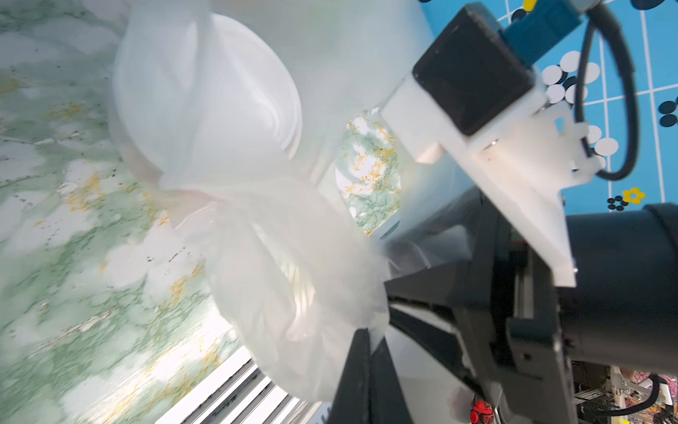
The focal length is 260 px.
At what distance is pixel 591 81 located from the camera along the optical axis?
45.1 centimetres

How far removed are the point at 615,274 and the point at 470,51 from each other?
0.093m

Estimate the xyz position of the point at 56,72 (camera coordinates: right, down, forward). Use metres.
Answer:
(-0.225, -0.106, 0.228)

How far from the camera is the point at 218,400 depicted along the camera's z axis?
0.987 ft

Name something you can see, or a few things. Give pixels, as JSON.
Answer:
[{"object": "white-lidded milk tea cup", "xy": [218, 94]}]

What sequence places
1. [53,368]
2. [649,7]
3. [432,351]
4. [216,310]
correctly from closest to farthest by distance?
1. [432,351]
2. [53,368]
3. [216,310]
4. [649,7]

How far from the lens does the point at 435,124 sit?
8.8 cm

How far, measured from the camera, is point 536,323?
8.3 cm

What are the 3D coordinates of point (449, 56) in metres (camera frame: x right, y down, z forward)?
(0.035, -0.046, 0.078)

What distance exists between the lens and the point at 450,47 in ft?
0.251

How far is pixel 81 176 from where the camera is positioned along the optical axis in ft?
0.779

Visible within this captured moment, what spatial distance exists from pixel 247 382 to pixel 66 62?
1.083ft

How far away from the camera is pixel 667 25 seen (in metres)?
0.361

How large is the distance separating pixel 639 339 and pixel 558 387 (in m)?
0.033

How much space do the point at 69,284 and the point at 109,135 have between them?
0.385 ft

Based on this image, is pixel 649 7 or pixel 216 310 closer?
pixel 216 310

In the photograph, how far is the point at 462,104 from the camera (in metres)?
0.081

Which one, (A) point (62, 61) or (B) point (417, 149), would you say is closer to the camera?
(B) point (417, 149)
